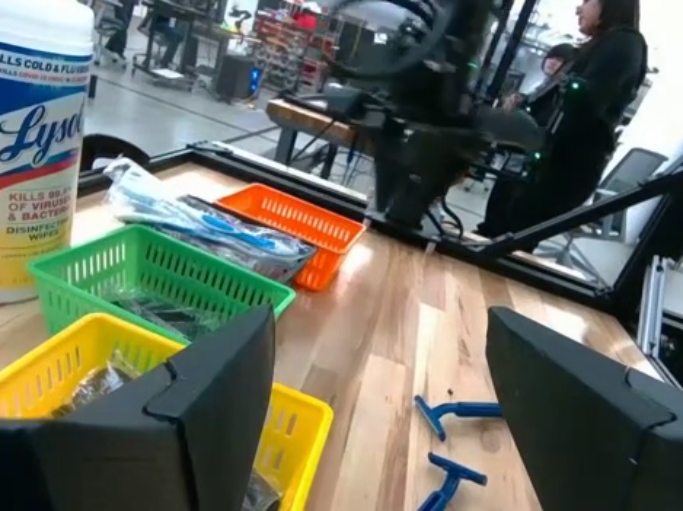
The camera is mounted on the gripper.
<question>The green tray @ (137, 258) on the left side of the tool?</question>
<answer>yes</answer>
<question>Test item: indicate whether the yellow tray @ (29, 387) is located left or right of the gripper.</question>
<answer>left</answer>
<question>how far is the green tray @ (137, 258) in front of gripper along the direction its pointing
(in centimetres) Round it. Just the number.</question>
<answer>28</answer>
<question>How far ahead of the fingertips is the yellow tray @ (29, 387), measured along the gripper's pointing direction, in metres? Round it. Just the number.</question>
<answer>0.10</answer>
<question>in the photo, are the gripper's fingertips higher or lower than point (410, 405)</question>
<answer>higher</answer>
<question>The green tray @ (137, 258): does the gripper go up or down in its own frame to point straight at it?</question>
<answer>down</answer>
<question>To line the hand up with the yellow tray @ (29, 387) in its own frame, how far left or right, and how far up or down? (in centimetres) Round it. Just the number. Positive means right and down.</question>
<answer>[-17, 9]</answer>
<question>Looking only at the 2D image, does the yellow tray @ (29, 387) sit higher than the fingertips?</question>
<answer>no</answer>
